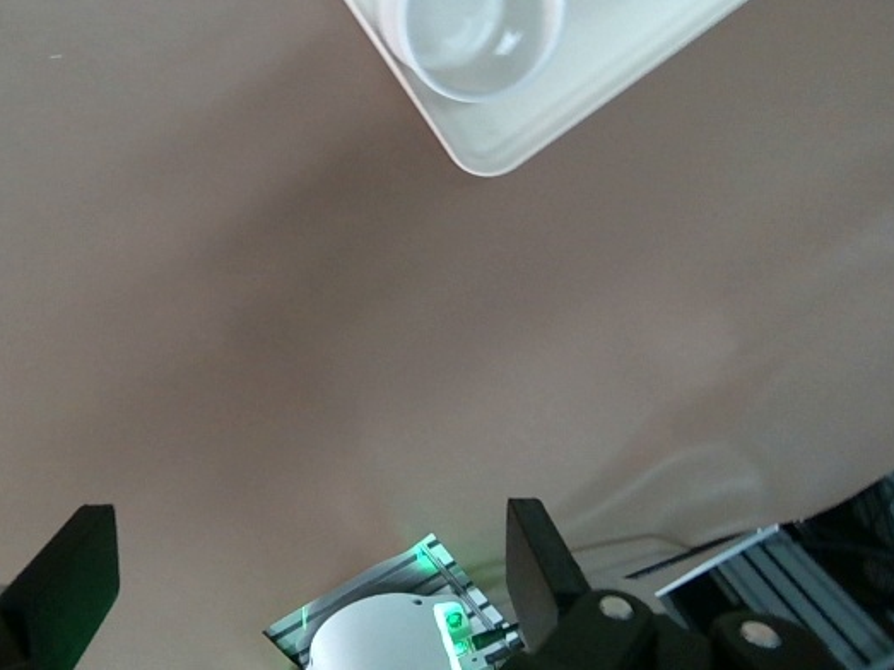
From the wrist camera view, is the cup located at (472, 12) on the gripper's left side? no
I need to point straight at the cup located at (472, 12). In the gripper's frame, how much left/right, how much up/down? 87 mm right, 207 mm up
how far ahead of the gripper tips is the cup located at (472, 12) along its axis roughly 297 mm
